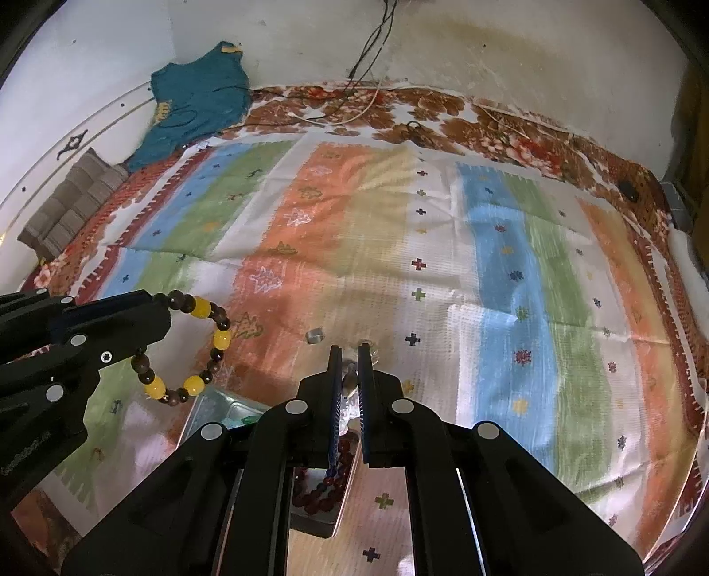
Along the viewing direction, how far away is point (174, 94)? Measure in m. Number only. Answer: 0.633
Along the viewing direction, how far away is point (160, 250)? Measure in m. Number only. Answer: 0.372
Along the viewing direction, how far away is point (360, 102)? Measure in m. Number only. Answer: 0.689
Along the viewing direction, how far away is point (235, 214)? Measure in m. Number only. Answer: 0.418
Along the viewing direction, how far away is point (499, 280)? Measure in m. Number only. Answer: 0.332
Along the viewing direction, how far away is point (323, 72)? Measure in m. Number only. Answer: 0.725
